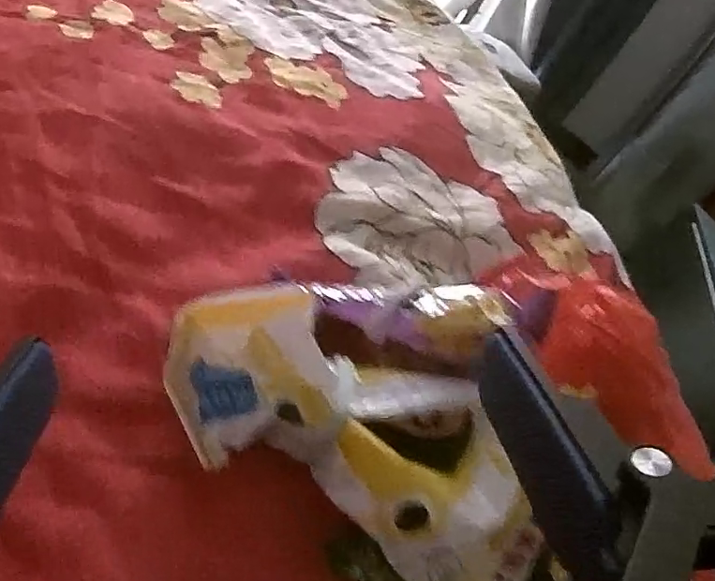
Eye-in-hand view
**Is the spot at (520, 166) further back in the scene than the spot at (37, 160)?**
Yes

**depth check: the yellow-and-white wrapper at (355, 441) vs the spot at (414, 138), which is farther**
The spot at (414, 138)

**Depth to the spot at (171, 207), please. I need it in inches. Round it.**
7 inches

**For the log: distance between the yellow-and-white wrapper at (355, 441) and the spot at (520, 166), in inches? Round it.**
9 inches

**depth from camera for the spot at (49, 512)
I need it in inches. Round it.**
4 inches

